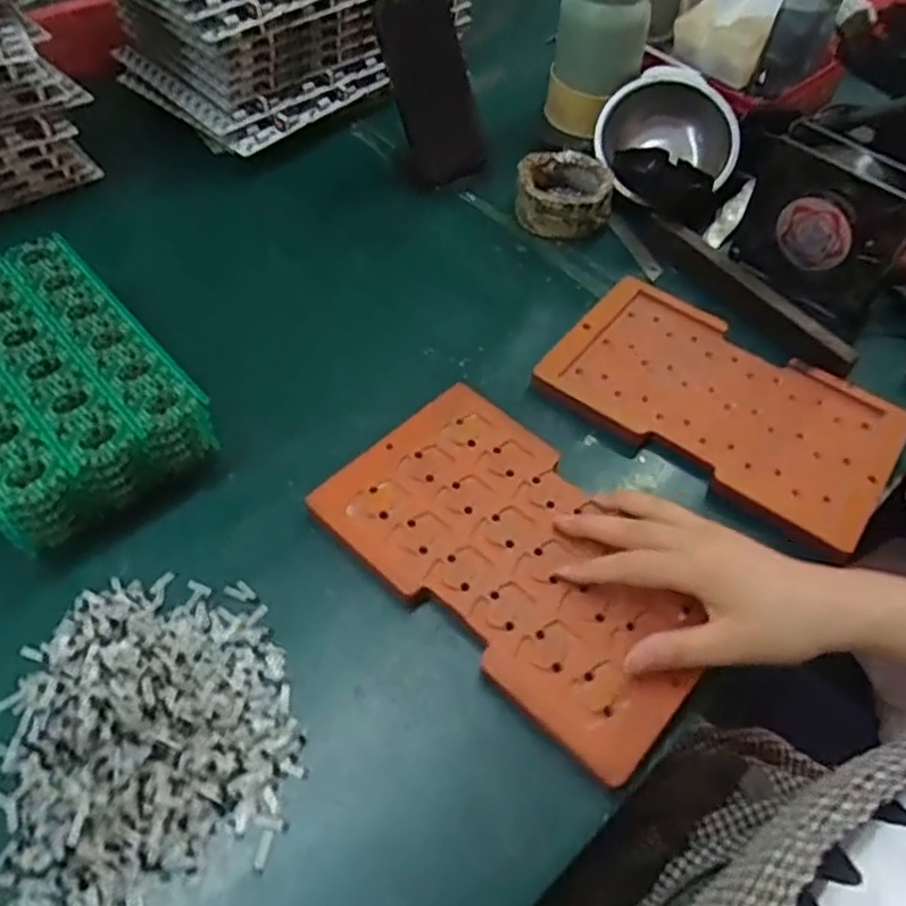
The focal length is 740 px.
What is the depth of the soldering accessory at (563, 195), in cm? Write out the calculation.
Edges: (515, 195), (613, 195)
Real size ~ 8.7 cm
Size in pixels = 613 - 515 = 98 px
Distance = focal length * real size / size in pixels = 740 * 8.7 / 98 = 65.7 cm
